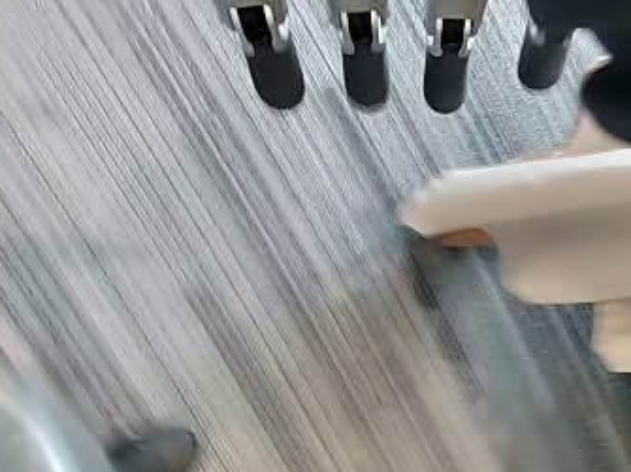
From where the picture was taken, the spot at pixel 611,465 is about 665 millimeters away.
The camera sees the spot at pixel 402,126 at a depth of 578 millimeters.
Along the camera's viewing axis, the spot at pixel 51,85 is 502 millimeters out.
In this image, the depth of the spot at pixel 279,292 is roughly 563 millimeters.
